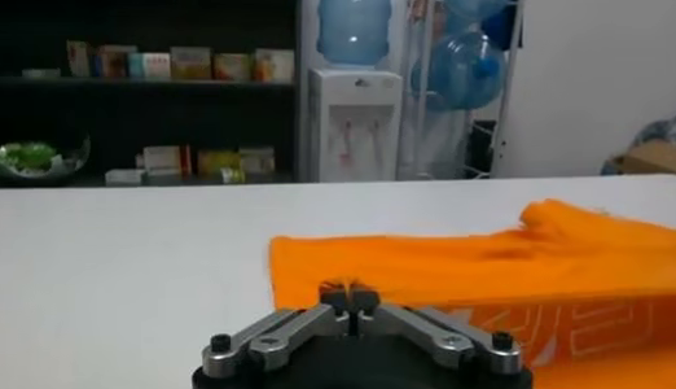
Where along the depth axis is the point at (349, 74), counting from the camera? about 147 centimetres
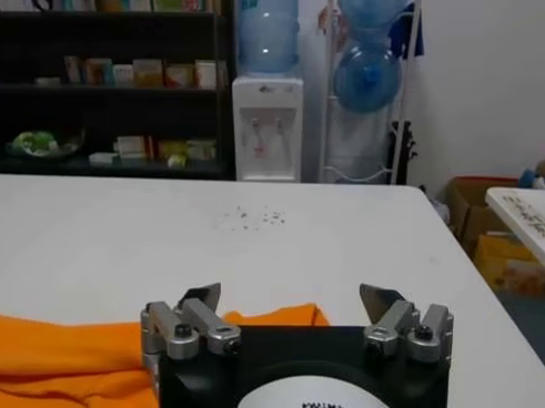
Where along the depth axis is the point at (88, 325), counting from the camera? about 39 centimetres
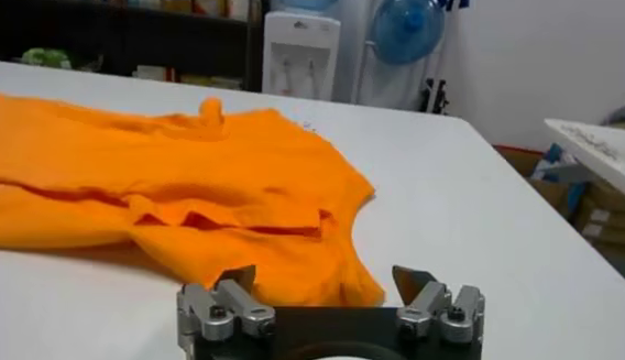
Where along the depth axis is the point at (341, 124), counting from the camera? about 57 centimetres
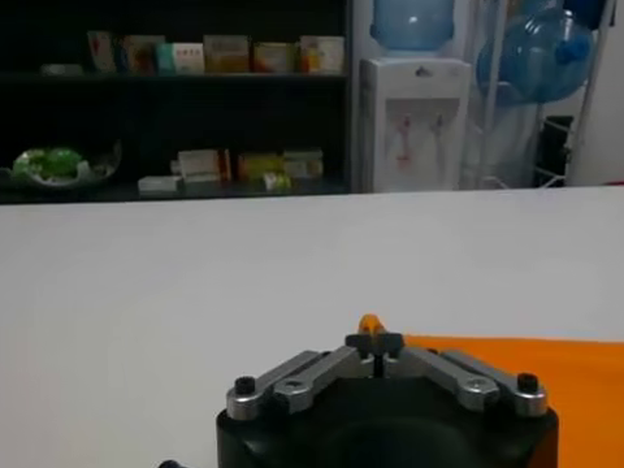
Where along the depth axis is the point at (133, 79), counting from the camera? about 136 centimetres
